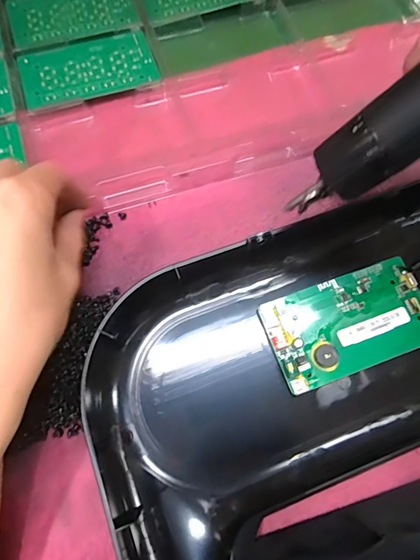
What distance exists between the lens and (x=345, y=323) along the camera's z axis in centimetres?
26.0

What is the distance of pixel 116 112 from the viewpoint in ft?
1.01

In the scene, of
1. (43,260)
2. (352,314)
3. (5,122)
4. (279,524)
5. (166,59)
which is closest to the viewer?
(43,260)

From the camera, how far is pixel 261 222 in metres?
0.29

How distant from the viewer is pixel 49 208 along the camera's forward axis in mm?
179

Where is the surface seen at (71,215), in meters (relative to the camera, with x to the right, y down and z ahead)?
(-0.082, -0.038, 0.232)

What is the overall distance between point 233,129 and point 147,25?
0.13 m

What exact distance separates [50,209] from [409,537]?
43.5 centimetres

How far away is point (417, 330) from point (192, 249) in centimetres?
15.8

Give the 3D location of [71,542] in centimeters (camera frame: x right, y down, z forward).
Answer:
(-7.8, 14.8, 22.6)

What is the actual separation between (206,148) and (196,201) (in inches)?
1.76

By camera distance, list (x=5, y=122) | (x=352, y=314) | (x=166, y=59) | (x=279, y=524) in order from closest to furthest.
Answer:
(x=279, y=524) < (x=352, y=314) < (x=5, y=122) < (x=166, y=59)

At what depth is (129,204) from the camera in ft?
0.95

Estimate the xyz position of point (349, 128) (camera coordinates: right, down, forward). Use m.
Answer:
(0.064, -0.070, 0.181)

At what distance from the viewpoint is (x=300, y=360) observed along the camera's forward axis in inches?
9.92

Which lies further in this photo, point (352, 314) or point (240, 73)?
point (240, 73)

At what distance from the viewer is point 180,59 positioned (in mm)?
326

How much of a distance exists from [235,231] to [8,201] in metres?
0.16

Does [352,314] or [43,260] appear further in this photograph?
[352,314]

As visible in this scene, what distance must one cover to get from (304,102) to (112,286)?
212 mm

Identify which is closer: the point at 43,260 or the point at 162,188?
the point at 43,260

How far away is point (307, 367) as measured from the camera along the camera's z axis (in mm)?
250

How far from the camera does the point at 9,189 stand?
160 mm
